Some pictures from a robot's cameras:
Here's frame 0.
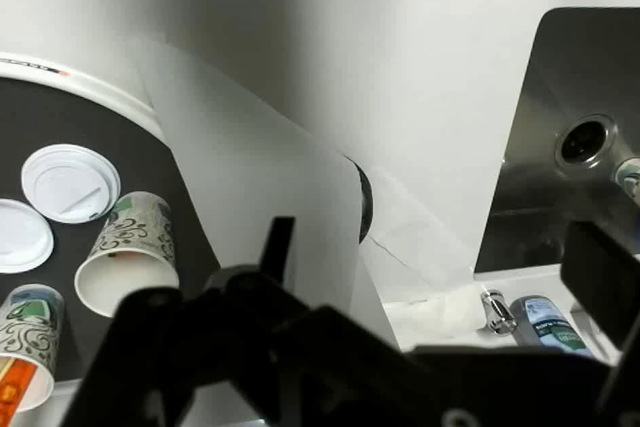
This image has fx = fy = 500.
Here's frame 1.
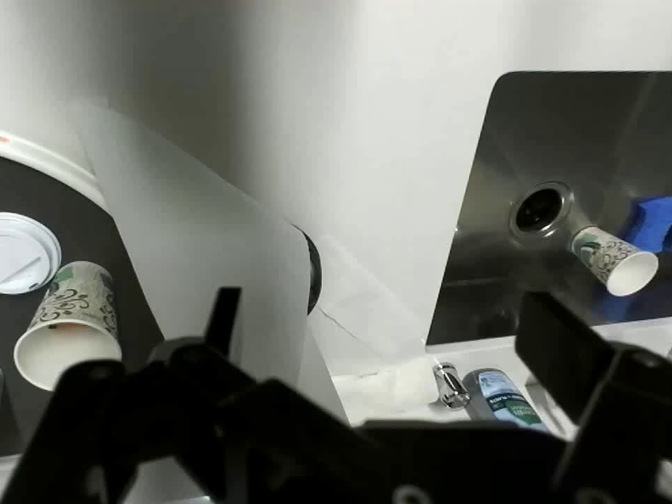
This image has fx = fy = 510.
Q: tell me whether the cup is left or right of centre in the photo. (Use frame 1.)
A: Left.
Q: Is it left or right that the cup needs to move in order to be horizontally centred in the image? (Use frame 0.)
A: Right.
